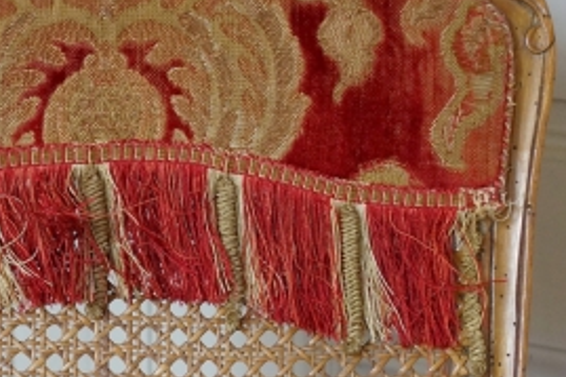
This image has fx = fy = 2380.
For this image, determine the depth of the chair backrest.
1.3 m.

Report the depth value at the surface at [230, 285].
1.2 m.

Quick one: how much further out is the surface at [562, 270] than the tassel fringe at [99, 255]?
0.2 m.

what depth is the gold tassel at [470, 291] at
1.2 m.

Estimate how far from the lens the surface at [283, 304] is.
1.2 m.

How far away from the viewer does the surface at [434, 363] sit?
1.2 m.

